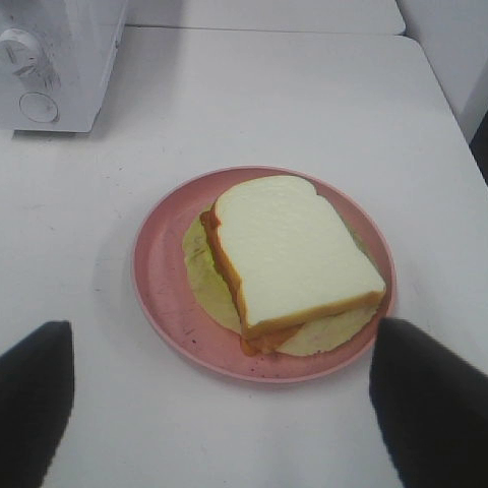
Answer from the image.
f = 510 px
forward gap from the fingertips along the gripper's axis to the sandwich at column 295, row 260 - 24 centimeters
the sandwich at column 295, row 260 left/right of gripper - right
